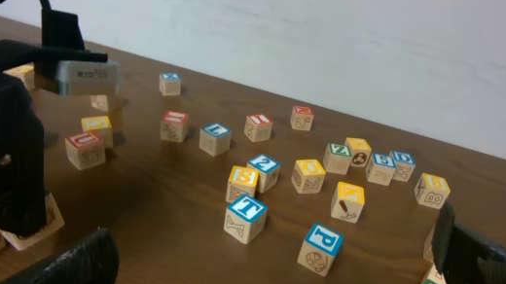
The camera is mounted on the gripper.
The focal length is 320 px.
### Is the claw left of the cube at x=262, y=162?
no

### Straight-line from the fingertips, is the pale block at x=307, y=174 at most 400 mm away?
yes

